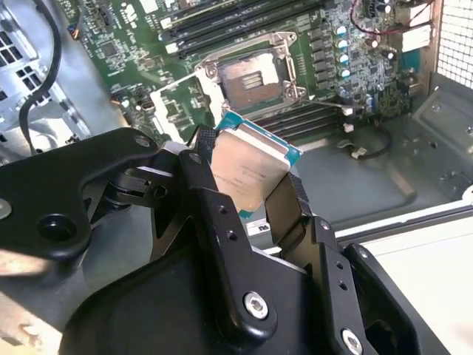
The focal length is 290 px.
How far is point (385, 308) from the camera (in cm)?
9.5
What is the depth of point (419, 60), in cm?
28.3
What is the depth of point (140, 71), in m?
0.289
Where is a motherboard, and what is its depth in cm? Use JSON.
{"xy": [179, 63], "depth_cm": 28.6}
